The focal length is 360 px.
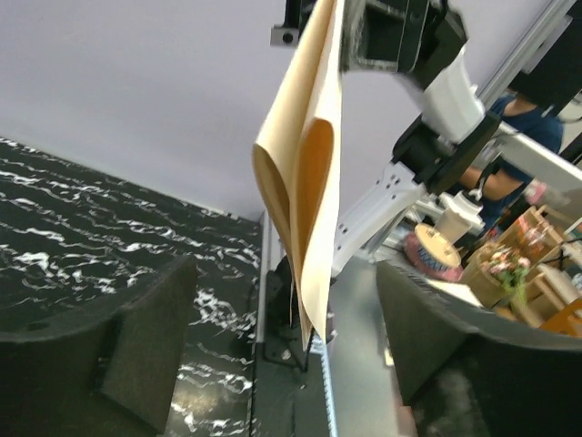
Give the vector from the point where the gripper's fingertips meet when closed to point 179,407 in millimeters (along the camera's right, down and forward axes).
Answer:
(-141, 216, 297)

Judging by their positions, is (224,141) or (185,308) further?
(224,141)

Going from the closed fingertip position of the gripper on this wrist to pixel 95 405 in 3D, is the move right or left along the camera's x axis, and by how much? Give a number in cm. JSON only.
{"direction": "left", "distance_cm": 3.6}

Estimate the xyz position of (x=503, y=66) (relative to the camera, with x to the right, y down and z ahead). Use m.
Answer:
(0.410, -0.300, 0.681)

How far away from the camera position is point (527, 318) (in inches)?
95.83

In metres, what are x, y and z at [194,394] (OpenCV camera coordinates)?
(-0.131, 0.231, 0.470)

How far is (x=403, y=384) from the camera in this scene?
0.323 ft

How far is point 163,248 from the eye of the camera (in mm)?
640

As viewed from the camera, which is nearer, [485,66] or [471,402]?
[471,402]

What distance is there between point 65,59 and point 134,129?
0.548 feet

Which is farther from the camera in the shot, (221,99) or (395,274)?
(221,99)

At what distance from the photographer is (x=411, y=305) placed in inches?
3.74

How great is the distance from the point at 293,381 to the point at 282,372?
0.070 feet

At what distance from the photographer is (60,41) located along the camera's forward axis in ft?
2.11

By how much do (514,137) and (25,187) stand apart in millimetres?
1094

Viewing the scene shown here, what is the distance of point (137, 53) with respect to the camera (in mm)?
661

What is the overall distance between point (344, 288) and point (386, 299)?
68.3 centimetres

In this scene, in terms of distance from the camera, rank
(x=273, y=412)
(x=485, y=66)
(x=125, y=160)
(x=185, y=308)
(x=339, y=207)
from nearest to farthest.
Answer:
(x=185, y=308) → (x=273, y=412) → (x=485, y=66) → (x=125, y=160) → (x=339, y=207)

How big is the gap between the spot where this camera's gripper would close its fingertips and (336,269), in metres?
0.41

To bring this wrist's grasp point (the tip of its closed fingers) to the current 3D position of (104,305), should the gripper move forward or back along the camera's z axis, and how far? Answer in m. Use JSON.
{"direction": "back", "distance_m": 0.056}

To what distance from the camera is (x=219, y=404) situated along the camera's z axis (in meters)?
0.47

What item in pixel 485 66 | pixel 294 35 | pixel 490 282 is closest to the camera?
pixel 294 35

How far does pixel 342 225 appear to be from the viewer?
540 mm

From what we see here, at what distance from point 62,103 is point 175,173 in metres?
0.26

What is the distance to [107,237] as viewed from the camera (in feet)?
1.98

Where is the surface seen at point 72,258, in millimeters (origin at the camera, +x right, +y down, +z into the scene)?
(-340, 56, 543)
